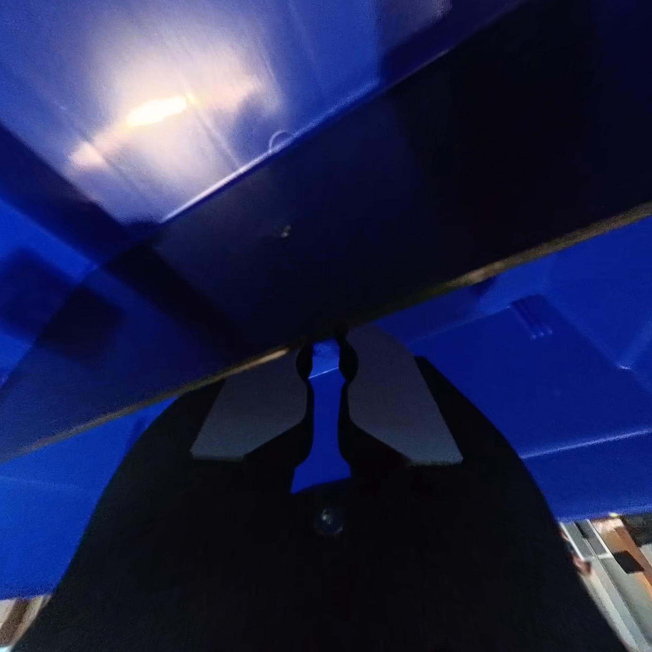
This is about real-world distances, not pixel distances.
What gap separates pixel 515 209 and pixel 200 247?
6.8cm

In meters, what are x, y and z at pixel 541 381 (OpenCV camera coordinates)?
(0.108, 0.028, 0.138)

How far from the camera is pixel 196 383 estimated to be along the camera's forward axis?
0.040 metres

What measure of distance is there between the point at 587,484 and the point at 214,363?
0.157 m

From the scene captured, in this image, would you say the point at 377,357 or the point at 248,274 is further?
the point at 377,357

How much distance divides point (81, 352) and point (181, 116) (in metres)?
0.073

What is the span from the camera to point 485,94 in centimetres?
5.1

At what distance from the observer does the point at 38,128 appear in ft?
0.264

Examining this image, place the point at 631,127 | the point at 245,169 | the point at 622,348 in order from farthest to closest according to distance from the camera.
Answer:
1. the point at 622,348
2. the point at 245,169
3. the point at 631,127

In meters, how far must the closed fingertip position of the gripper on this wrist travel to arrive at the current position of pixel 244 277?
0.094

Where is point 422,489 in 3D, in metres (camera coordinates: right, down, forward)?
(0.021, 0.036, 0.060)

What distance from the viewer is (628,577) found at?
13.180 feet

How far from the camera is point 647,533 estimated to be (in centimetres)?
213.9

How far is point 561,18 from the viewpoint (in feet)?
0.175

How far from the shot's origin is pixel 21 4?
0.210 feet

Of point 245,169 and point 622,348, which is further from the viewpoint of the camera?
point 622,348

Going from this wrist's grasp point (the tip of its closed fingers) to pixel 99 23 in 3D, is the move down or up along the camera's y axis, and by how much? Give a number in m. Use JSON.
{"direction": "up", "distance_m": 0.066}

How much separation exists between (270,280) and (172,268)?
1.53 inches

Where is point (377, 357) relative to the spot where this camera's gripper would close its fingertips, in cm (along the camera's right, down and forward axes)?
(1.7, 1.9, -4.9)

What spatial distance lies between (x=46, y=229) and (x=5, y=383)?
0.189ft

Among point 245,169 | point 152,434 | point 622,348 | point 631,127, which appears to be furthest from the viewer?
point 622,348

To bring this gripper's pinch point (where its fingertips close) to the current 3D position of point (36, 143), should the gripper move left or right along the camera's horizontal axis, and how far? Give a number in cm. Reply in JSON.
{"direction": "left", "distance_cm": 8.9}

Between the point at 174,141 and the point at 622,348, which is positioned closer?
the point at 174,141

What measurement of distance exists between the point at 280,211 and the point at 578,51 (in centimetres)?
5.8

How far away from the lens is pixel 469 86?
0.056 meters

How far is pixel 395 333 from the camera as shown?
170 mm

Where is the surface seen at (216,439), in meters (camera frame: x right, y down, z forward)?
(-0.027, 0.028, 0.067)
